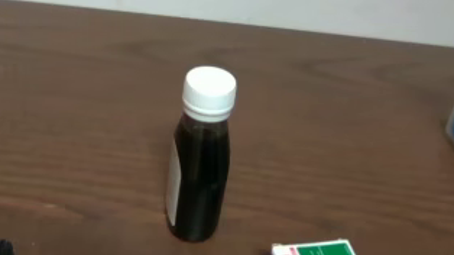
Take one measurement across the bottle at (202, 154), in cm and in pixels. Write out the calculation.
Actual size: about 3.4 cm
Endpoints: (173, 150), (229, 158)
Size in the image = sqrt((229 - 173)^2 + (158 - 150)^2) = 57 px
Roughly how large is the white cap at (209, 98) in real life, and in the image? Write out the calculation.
Actual size: about 3.1 cm
Endpoints: (209, 67), (209, 120)
Size in the image = 120 - 67 = 53 px
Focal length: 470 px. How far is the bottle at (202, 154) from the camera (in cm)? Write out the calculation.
Distance from the camera = focal length * actual size / size in the image = 470 * 3.4 / 57 = 28.0 cm
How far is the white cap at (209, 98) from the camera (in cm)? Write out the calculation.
Distance from the camera = focal length * actual size / size in the image = 470 * 3.1 / 53 = 27.5 cm
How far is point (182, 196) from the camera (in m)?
0.292
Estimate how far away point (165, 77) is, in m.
0.485
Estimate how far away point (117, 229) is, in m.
0.311
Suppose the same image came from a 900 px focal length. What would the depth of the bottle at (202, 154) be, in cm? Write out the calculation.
Distance from the camera = focal length * actual size / size in the image = 900 * 3.4 / 57 = 53.7 cm
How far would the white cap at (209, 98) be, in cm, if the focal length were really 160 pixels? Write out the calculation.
Distance from the camera = focal length * actual size / size in the image = 160 * 3.1 / 53 = 9.4 cm
